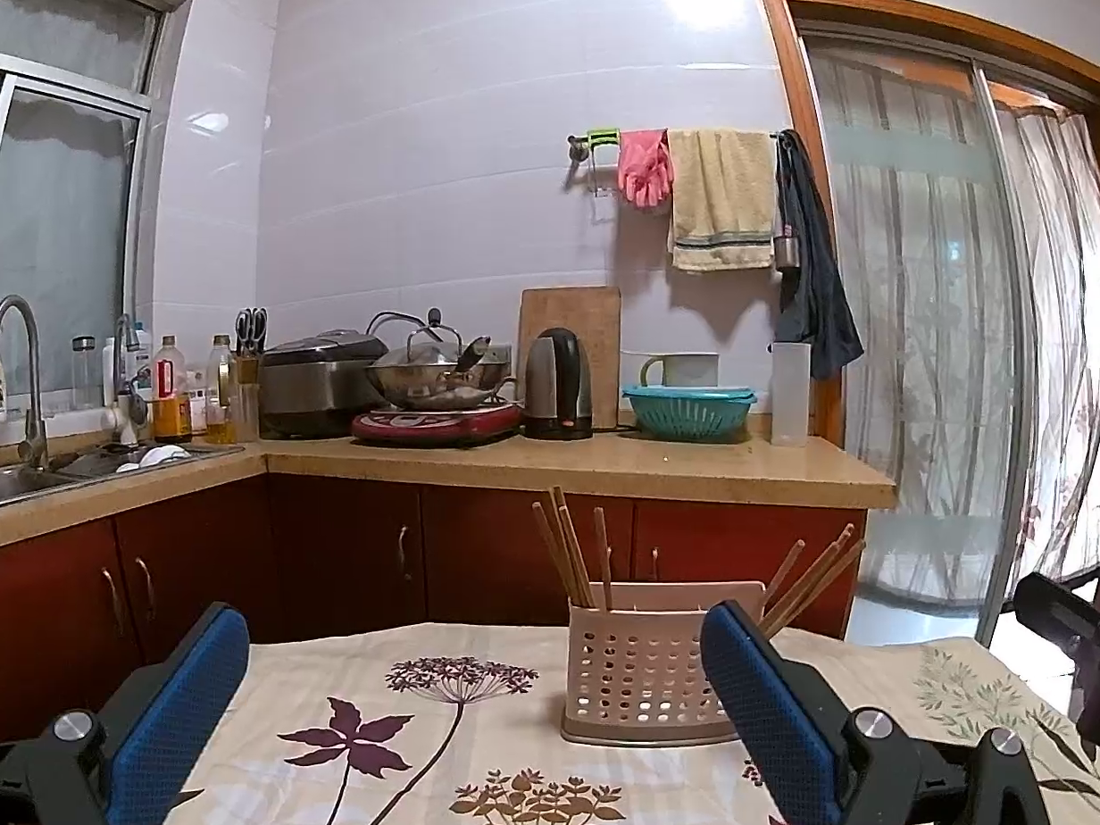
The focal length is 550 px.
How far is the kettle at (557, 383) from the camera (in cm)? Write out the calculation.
Actual size ≈ 13.8 cm
Edge pixels: (525, 383), (590, 383)
Size in pixels = 590 - 525 = 65 px
Depth = focal length · actual size / size in pixels = 550 · 13.8 / 65 = 116.8 cm
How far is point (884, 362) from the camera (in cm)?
122.6
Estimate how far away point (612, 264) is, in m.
1.302
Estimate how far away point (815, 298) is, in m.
1.032
